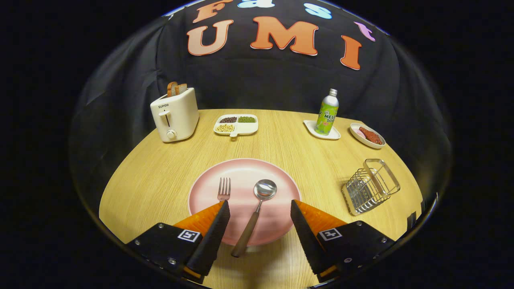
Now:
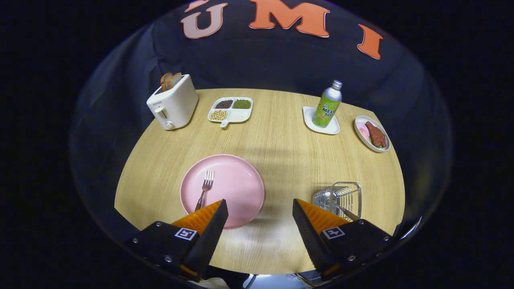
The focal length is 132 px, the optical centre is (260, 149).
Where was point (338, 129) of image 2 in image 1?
[339, 135]
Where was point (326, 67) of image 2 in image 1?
[316, 86]
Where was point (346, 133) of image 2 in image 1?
[346, 138]
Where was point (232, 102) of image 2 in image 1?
[236, 118]
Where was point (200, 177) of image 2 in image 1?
[213, 185]
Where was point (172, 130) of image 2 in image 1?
[172, 143]
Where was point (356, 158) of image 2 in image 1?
[363, 155]
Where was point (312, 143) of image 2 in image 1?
[322, 148]
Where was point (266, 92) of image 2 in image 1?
[266, 111]
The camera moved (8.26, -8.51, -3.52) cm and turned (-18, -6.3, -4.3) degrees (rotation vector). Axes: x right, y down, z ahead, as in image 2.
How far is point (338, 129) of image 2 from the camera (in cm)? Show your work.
Same point in image 1: (339, 135)
Lens distortion: too large to triangulate
Estimated depth ≈ 39.6 cm
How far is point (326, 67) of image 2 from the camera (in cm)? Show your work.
Same point in image 1: (316, 86)
Lens distortion: too large to triangulate
Estimated depth ≈ 44.1 cm
